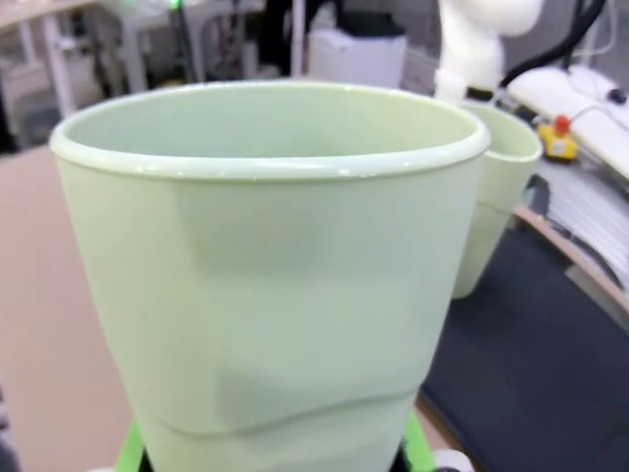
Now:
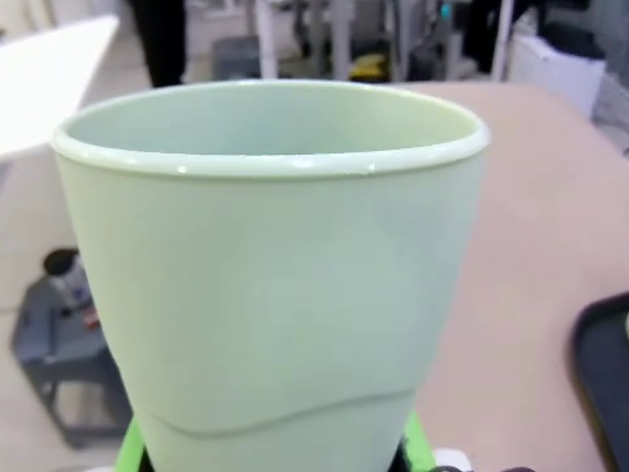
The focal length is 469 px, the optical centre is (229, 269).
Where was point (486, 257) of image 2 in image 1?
hidden
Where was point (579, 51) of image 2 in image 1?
[378, 33]
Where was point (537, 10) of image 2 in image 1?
[334, 3]
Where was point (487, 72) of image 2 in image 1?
[288, 74]
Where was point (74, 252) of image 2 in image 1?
out of view
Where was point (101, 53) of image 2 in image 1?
out of view
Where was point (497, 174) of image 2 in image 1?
hidden
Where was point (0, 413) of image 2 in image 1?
out of view
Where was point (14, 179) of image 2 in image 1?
out of view
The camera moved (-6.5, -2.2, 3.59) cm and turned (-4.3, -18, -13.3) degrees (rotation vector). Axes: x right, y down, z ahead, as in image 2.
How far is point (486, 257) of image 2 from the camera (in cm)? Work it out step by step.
In image 1: hidden, so can't triangulate
Depth: about 38.1 cm
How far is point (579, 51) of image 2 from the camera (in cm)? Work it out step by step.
In image 1: (378, 33)
Lens distortion: too large to triangulate
Depth: about 154.6 cm
